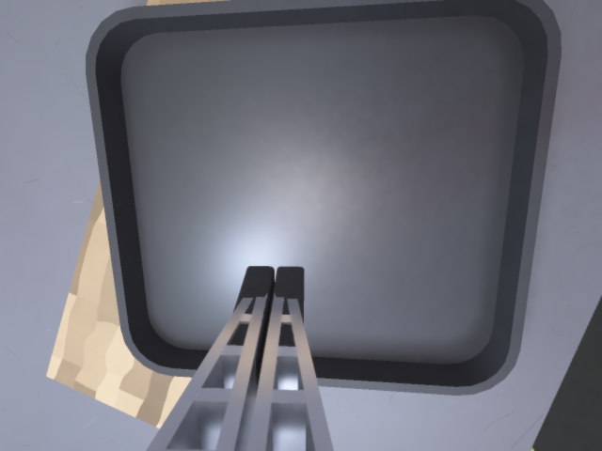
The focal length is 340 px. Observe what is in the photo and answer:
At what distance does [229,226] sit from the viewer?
0.859ft

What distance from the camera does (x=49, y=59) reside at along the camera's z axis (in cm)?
25.5

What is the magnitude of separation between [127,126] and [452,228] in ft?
0.812

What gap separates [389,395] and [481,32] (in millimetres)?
271

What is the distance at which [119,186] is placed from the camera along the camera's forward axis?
0.815 ft

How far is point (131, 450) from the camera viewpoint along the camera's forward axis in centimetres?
32.7

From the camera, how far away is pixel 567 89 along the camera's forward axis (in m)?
0.220

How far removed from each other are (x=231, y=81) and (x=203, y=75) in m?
0.021

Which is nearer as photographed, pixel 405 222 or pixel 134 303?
pixel 405 222

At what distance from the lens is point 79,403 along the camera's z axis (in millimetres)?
322

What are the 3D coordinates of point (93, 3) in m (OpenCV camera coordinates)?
(-0.146, -0.157, 0.243)

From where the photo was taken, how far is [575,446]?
1.906 feet

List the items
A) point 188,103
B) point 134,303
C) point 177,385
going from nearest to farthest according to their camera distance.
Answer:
point 188,103 → point 134,303 → point 177,385

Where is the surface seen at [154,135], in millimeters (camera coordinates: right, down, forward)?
(-108, -66, 253)

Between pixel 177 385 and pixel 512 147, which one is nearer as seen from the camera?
pixel 512 147

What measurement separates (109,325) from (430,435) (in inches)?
11.28

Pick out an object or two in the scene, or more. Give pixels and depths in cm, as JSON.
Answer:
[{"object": "tray", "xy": [328, 177], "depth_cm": 24.5}]

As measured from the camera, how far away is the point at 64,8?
9.68 inches
